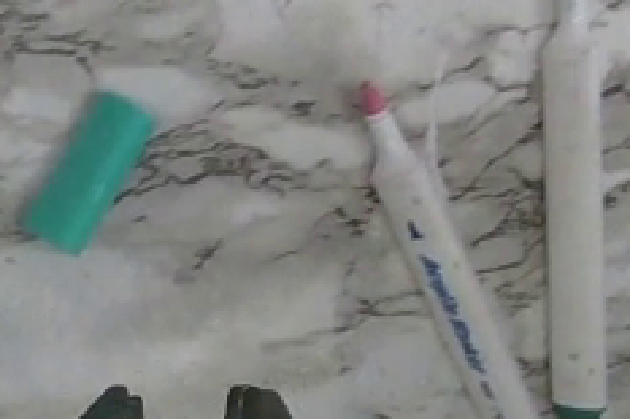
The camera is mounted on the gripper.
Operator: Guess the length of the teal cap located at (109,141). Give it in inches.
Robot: 1.2 inches
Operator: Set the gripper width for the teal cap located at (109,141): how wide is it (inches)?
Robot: 0.5 inches
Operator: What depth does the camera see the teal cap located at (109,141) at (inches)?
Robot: 7.7 inches
